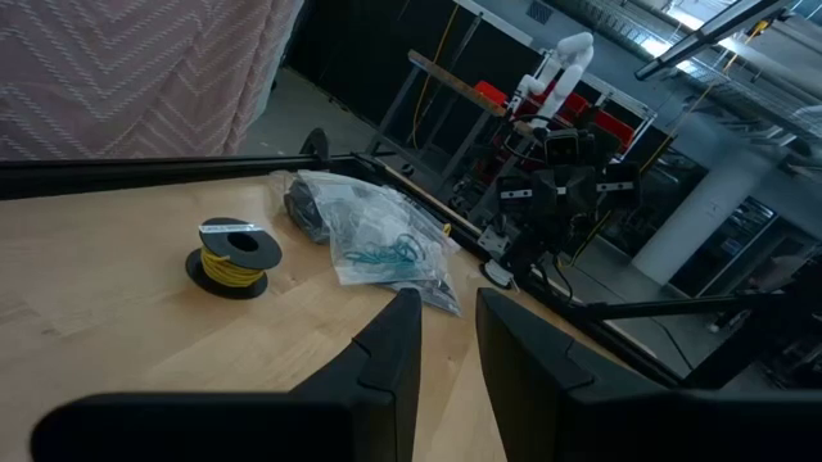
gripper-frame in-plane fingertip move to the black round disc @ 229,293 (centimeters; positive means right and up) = (-16, -10)
